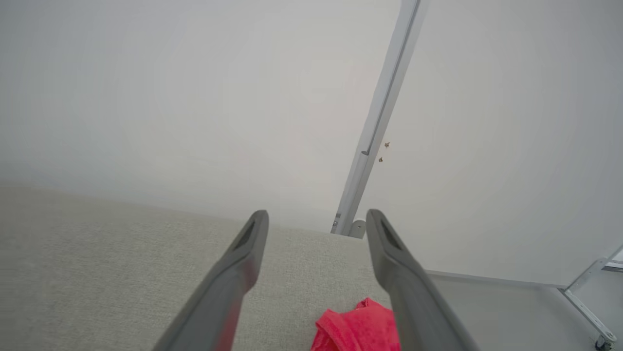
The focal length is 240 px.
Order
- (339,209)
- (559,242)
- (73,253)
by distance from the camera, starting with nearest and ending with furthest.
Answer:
(73,253)
(339,209)
(559,242)

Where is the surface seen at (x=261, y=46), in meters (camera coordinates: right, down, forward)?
(-0.088, -0.224, 0.422)

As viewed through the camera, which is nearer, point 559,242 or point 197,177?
point 197,177

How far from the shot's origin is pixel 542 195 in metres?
0.72

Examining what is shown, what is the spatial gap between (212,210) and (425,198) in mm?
564

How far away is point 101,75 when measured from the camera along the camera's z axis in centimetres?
41.2

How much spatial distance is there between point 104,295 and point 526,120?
2.897 ft

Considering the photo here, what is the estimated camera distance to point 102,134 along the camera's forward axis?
465mm

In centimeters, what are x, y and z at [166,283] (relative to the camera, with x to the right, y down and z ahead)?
(-17.1, 13.1, 28.1)

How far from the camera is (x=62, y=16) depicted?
0.36 metres

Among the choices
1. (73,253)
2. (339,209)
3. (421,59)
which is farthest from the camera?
(339,209)

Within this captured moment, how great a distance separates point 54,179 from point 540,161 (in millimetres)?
1208

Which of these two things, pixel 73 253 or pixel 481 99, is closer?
pixel 73 253

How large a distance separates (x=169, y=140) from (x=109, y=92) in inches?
5.04

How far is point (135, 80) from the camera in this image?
16.66 inches

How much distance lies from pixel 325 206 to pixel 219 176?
0.865ft

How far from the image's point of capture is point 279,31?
415 mm

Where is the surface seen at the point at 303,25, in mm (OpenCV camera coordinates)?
(-13, -258, 416)

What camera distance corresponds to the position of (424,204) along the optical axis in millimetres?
681

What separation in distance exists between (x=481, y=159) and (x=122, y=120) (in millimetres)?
840

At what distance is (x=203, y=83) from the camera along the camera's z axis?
43.9 centimetres

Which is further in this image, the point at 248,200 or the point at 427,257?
the point at 427,257

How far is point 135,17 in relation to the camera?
37.5 cm
